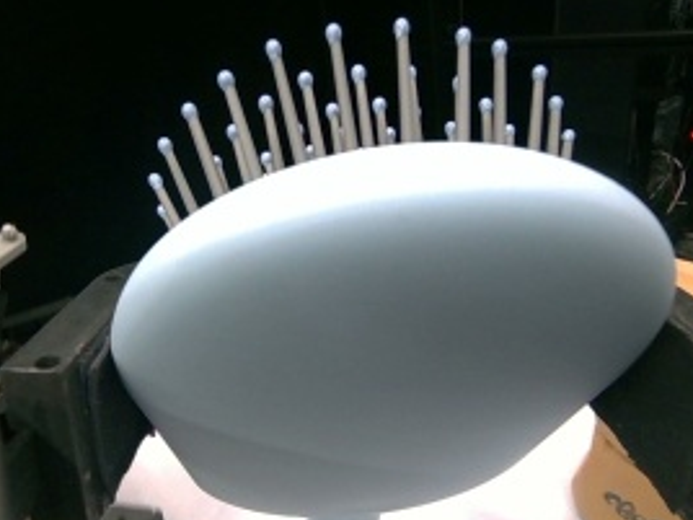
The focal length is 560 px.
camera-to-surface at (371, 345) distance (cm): 6.6
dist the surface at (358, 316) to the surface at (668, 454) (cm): 5.3
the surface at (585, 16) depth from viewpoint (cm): 135.1
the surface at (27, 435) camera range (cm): 6.9
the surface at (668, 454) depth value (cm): 8.1
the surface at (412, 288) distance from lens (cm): 6.3
